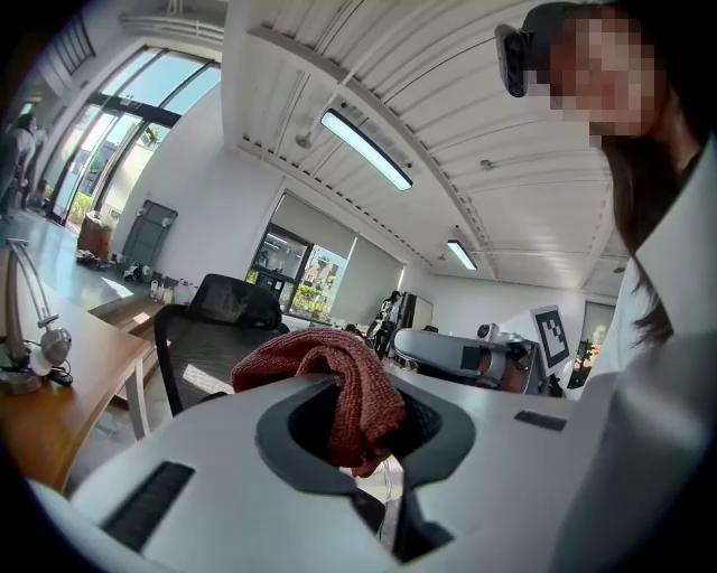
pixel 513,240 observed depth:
217.6 cm
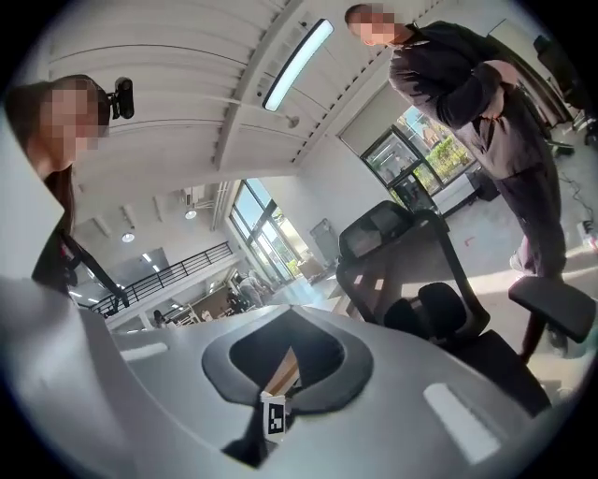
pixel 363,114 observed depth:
216.9 cm
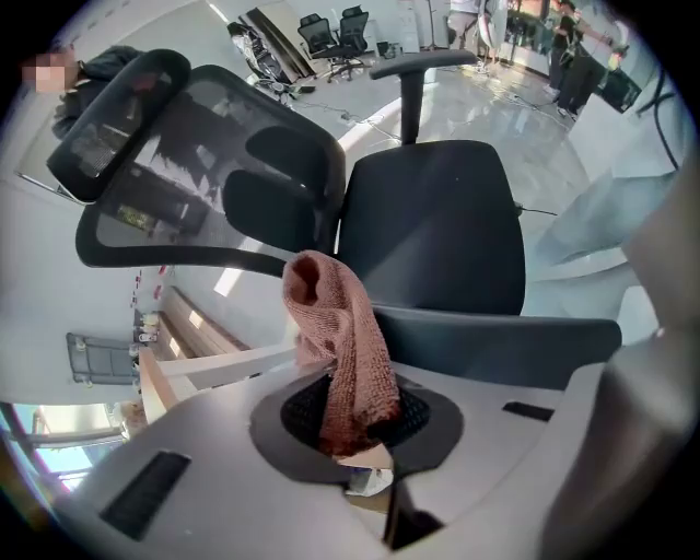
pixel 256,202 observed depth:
29.5 cm
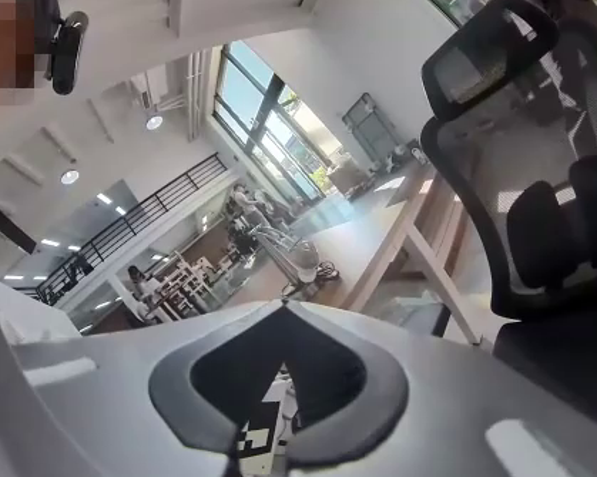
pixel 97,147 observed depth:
433.9 cm
